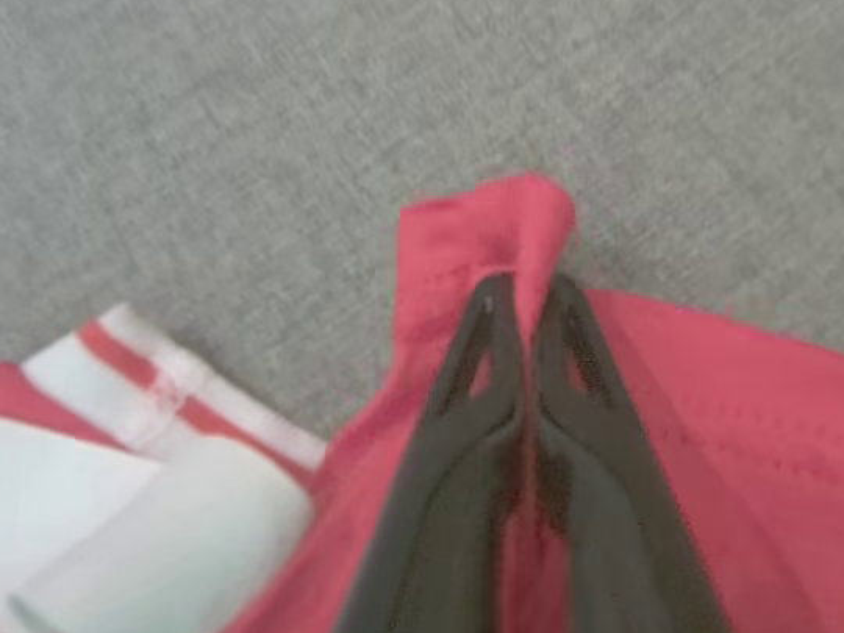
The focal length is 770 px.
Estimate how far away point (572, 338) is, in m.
0.095
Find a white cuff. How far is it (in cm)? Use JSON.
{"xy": [105, 538], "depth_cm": 9.8}
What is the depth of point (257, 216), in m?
0.123
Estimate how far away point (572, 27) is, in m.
0.124
